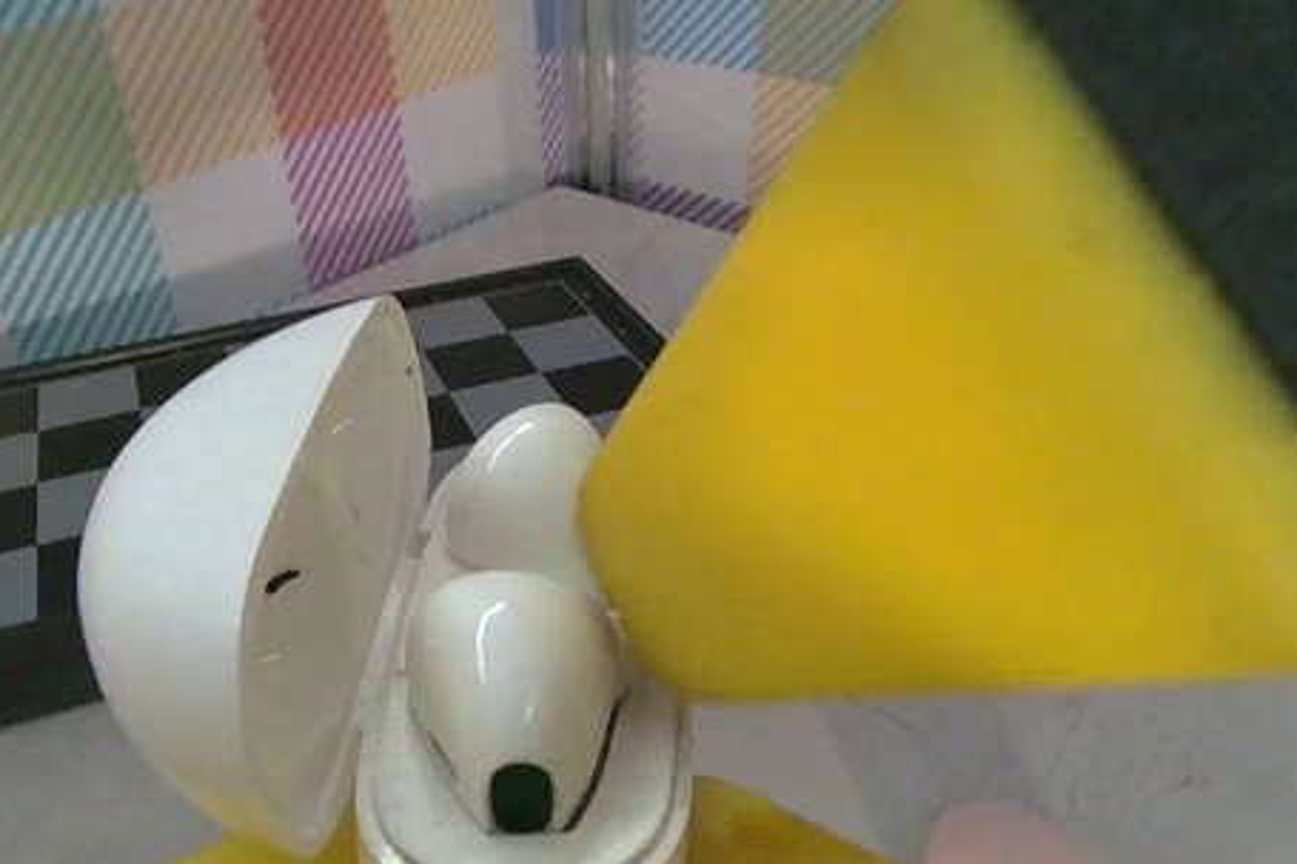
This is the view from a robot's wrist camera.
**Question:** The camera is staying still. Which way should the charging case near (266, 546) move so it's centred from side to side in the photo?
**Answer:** right

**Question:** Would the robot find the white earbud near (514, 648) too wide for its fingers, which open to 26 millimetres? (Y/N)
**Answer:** N

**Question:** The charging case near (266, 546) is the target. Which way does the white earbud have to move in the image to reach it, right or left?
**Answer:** left

